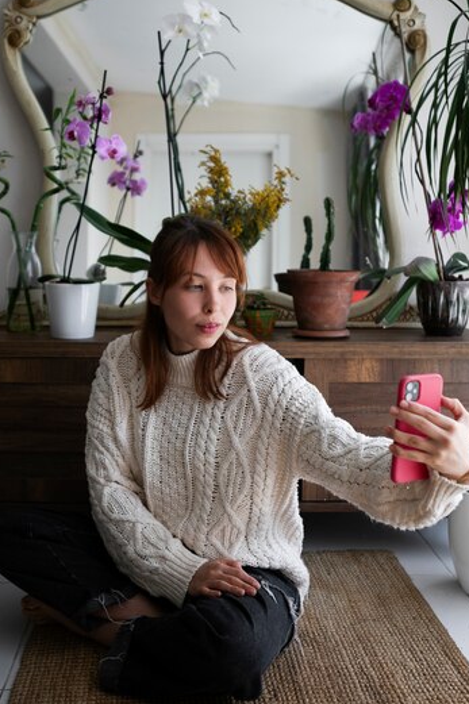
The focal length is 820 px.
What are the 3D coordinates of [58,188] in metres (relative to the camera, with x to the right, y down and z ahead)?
(-0.52, -0.48, 2.41)

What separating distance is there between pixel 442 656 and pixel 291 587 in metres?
0.35

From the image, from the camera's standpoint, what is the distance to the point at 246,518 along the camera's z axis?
163cm

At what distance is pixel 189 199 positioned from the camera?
246cm

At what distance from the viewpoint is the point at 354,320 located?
259 centimetres

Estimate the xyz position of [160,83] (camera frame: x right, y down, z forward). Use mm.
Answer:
(-226, -818, 2480)

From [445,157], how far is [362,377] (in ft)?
1.98

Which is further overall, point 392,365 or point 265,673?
point 392,365

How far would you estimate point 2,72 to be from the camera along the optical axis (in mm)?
2510

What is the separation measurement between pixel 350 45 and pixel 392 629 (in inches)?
66.4

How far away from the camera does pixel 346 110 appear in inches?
99.1

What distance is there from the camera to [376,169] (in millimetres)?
2568

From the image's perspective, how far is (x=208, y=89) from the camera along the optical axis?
97.4 inches

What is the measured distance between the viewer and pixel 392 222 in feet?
8.39

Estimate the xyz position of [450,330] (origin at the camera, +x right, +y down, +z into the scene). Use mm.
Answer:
(606, -61, 2319)

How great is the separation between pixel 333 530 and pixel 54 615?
988mm

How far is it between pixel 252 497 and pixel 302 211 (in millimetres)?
1168

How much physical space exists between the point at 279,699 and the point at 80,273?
1.45 meters

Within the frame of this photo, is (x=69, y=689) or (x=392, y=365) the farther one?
(x=392, y=365)

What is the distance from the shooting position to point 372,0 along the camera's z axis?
2.47 m
